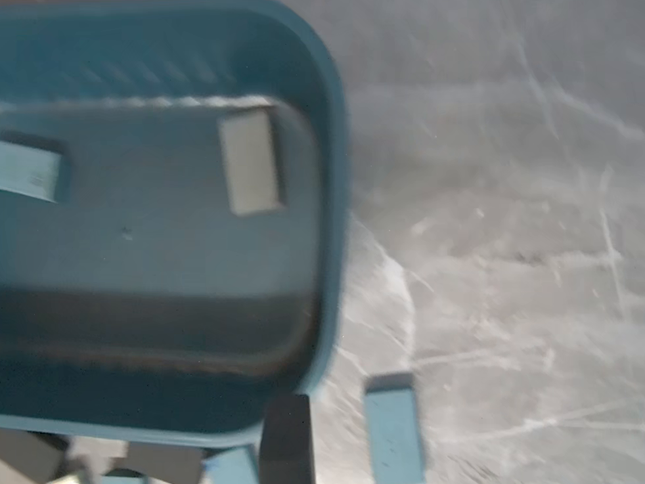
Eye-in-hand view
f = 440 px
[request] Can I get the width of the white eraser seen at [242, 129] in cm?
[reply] Approximately 2.6 centimetres.
